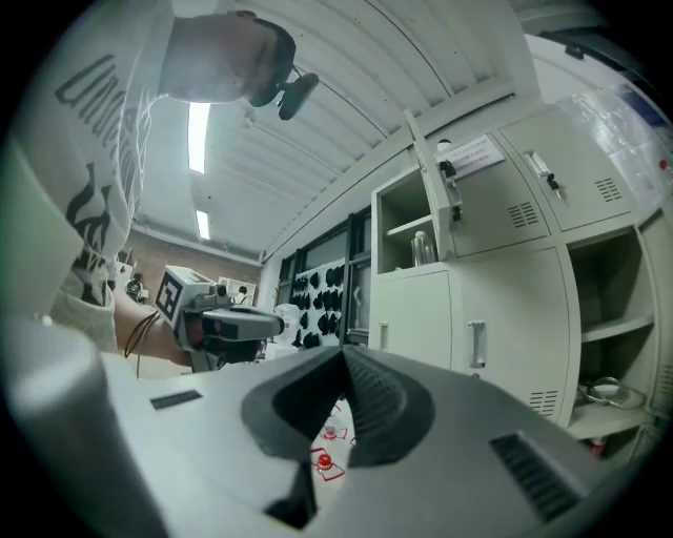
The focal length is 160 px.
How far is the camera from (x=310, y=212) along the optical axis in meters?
2.397

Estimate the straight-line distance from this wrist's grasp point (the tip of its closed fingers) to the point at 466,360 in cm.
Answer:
39.7

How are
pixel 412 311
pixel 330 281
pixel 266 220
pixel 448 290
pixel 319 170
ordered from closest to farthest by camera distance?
1. pixel 448 290
2. pixel 412 311
3. pixel 319 170
4. pixel 330 281
5. pixel 266 220

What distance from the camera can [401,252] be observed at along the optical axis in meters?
0.738

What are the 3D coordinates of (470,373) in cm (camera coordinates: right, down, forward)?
(30.3, 25.0, 27.5)

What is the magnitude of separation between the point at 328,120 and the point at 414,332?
5.840ft

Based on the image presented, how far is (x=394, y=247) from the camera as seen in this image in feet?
2.336

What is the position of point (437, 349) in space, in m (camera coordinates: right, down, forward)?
(0.254, 0.216, 0.361)

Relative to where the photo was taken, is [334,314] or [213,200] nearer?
[334,314]

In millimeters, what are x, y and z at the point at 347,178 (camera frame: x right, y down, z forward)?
(58, -1080, 1754)

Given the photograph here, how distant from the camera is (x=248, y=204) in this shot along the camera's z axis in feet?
7.836

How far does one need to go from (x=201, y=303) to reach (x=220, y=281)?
475.6 cm

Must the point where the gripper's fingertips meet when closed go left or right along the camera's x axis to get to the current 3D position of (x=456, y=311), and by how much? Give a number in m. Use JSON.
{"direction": "right", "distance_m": 0.301}

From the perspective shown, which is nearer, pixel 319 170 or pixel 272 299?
pixel 319 170

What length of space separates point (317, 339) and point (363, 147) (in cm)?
246.1

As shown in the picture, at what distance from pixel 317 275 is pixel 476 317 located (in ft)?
7.781

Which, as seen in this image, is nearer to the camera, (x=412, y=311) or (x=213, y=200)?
(x=412, y=311)

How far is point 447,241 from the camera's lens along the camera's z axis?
327mm

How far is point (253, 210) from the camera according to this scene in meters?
2.553

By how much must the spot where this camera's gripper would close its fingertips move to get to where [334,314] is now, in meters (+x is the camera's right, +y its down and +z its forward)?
(-0.090, 0.529, 1.841)

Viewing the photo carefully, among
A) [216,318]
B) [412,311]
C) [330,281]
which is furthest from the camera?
[330,281]

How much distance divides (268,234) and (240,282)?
1775 mm

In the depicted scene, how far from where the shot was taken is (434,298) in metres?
0.411

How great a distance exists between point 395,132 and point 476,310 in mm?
1688

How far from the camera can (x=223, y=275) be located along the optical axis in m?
3.844

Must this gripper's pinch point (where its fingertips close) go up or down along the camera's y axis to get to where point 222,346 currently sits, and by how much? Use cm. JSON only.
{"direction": "down", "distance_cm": 5.8}

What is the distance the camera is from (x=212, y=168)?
1.604 meters
